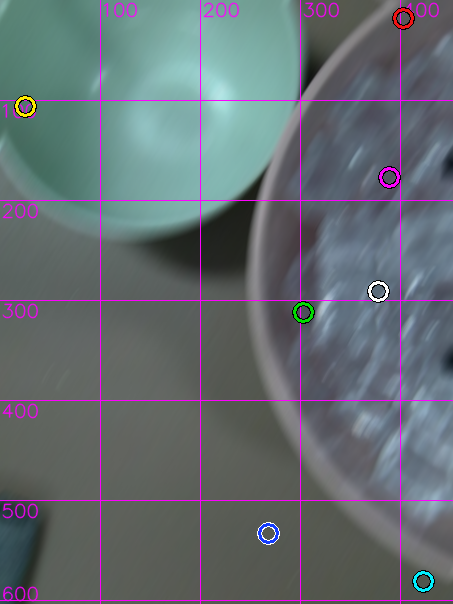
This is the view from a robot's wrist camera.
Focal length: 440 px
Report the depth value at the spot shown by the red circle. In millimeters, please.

135 mm

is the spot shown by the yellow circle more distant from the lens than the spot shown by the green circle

yes

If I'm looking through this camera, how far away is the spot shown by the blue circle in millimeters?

237 mm

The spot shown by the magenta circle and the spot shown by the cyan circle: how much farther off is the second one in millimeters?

66 mm

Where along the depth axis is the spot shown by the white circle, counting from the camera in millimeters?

163 mm

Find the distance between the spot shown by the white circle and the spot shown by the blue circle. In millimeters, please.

153 mm

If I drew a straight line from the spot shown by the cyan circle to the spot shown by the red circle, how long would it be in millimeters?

259 mm

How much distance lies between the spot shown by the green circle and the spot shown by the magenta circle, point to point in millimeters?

59 mm

